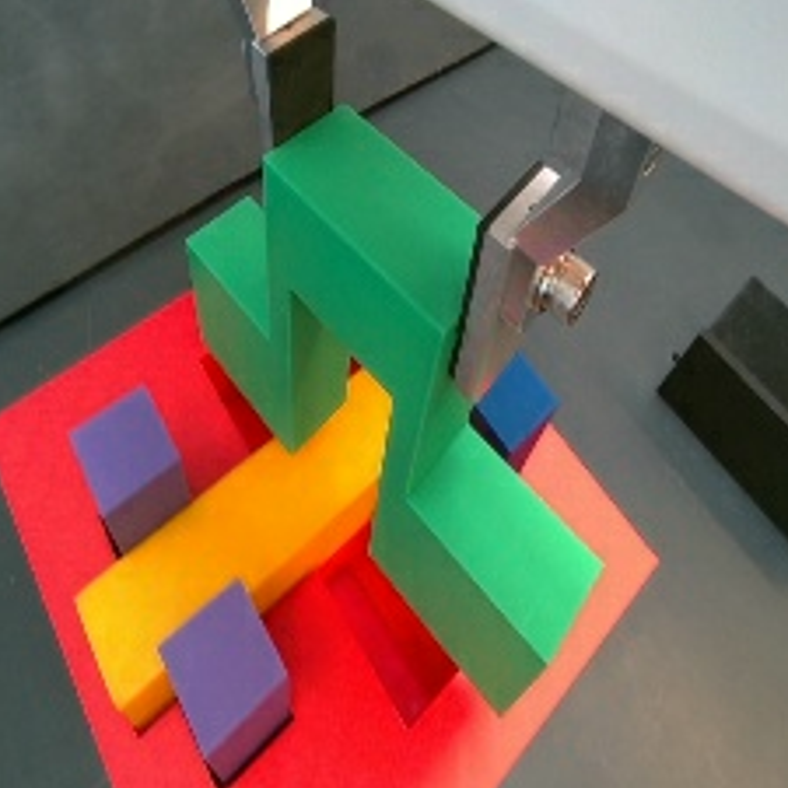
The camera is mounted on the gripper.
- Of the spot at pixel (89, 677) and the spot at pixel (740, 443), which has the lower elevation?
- The spot at pixel (740, 443)
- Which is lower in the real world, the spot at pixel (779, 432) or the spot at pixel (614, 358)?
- The spot at pixel (614, 358)
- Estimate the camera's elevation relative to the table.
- Approximately 288mm
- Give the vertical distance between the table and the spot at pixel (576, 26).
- Approximately 255mm
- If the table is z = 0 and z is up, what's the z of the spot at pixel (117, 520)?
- Approximately 100mm
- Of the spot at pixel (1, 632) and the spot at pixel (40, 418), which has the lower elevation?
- The spot at pixel (1, 632)
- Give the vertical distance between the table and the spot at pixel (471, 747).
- Approximately 53mm
